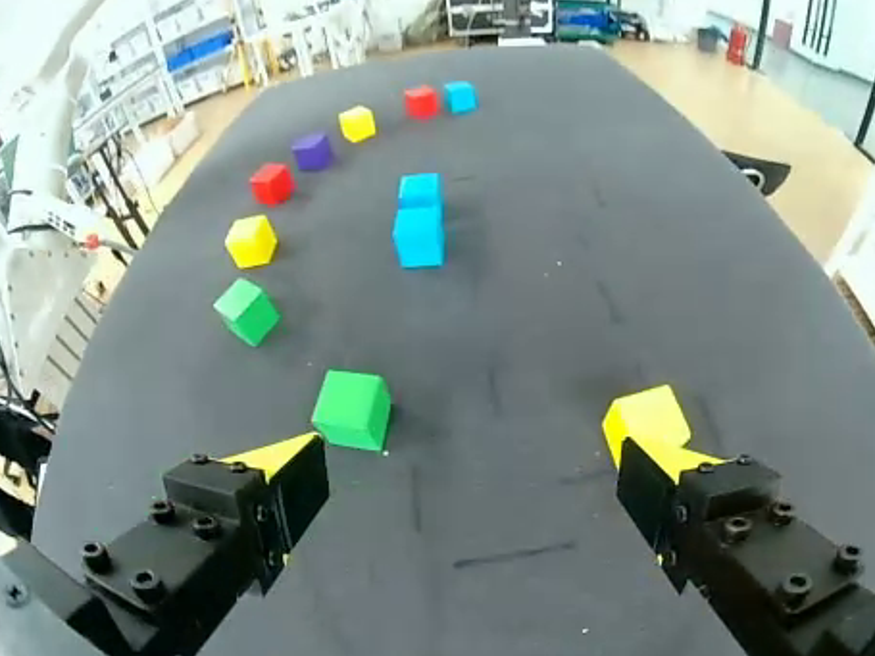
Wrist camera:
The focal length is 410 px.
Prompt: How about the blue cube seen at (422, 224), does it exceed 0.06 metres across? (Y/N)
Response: N.

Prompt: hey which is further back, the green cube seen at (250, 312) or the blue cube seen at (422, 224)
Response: The blue cube.

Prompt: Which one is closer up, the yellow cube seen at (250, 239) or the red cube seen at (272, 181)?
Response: The yellow cube.

